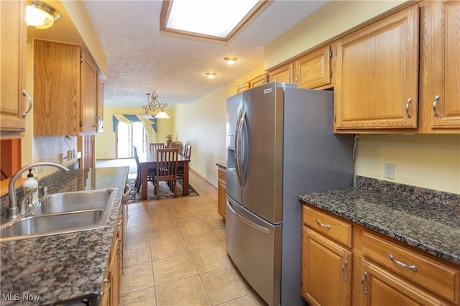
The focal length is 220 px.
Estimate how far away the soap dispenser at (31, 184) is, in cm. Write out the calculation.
Opposite edges: (30, 168), (31, 204)
Actual span ≈ 21.4 cm
Span in pixels = √((31 − 30)² + (204 − 168)²) = 36 px
Distance from the camera = focal length × actual span / span in pixels = 220 × 21.4 / 36 = 130.8 cm
